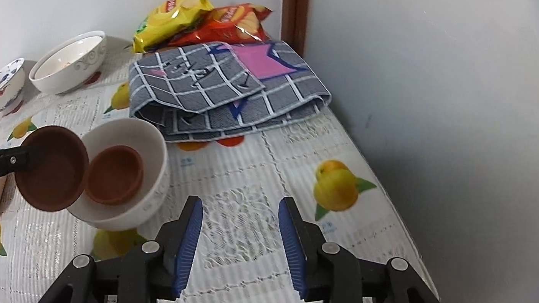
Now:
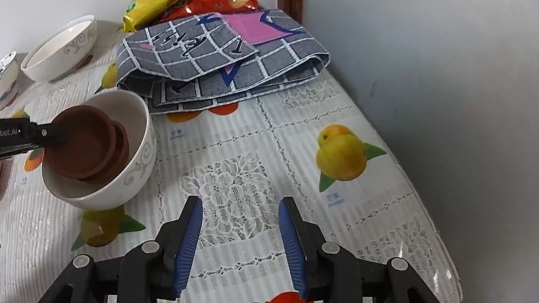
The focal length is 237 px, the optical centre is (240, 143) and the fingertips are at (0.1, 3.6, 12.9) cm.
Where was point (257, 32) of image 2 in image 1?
[264, 66]
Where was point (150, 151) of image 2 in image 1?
[167, 181]
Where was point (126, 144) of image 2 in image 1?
[141, 171]
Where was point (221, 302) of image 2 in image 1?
out of view
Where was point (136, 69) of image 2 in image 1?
[152, 100]
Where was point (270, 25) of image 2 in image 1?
[276, 60]
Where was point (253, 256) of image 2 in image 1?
[255, 276]
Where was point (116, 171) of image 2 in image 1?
[132, 196]
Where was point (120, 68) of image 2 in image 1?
[135, 95]
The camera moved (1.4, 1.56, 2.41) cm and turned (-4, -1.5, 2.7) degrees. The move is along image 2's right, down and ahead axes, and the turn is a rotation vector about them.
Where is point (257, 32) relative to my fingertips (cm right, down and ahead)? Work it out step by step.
In image 1: (264, 66)
Lens distortion: too large to triangulate
Estimated depth ≈ 29.8 cm
Right of the camera ≈ 2.3 cm
Down from the camera ≈ -15.2 cm
From the fingertips = (right, down, depth) - fingertips = (2.3, -15.2, 29.8) - (0.1, 3.6, 12.9) = (2.2, -18.8, 16.9) cm
Between the fingers? no
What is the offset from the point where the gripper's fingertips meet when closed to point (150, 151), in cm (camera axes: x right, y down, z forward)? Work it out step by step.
In image 1: (167, 181)
Lens distortion: small
Without the rotation = (167, 181) rotated by (4, 1.5, -2.7) degrees = (176, 167)
Parallax in x = 176 - 150 = 26 px
Pixels from centre = 176 - 240 = -64 px
Depth = (focal length * move right - pixels from centre * move ahead) / parallax = (237 * 1.4 - (-64) * 2.41) / 26 = (331.8 - (-154.24)) / 26 = 486.04 / 26 = 18.7 cm
Right of the camera ≈ -7.4 cm
Down from the camera ≈ 0.7 cm
From the fingertips = (right, down, depth) - fingertips = (-7.4, 0.7, 18.7) - (0.1, 3.6, 12.9) = (-7.5, -2.9, 5.8) cm
Between the fingers? no
